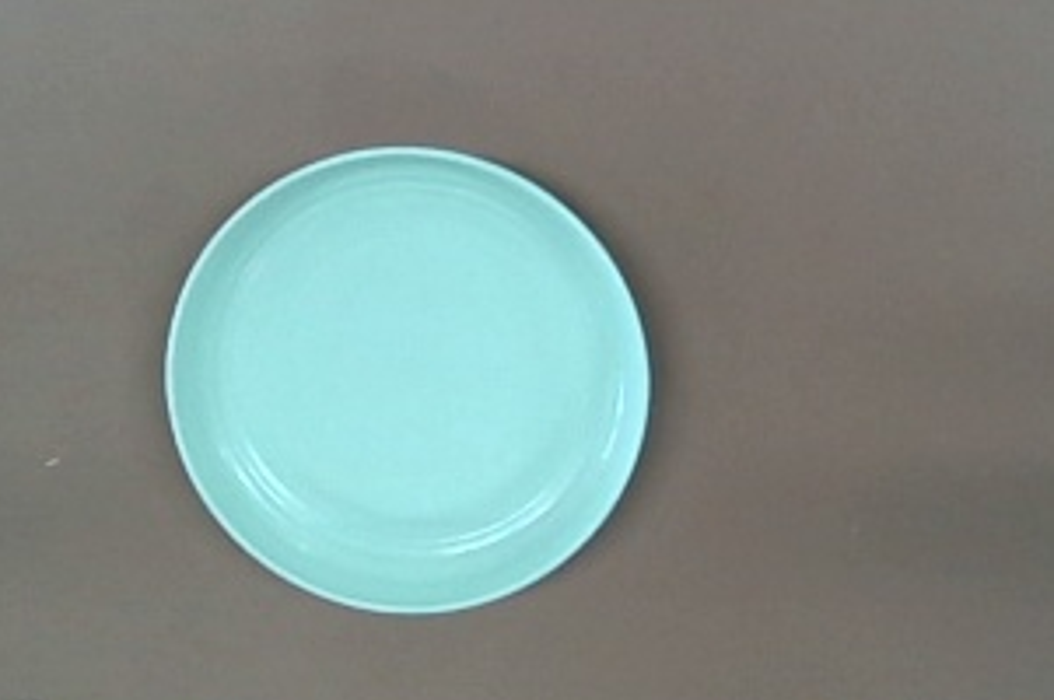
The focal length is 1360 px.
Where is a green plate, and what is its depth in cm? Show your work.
Location: (407, 379)
Endpoints: (166, 381), (653, 381)
Apparent span = 653 - 166 = 487 px
Actual span ~ 20.1 cm
Depth = focal length * actual span / apparent span = 1360 * 20.1 / 487 = 56.1 cm
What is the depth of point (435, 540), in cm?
58.9
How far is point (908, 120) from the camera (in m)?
0.556
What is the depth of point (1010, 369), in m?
0.573
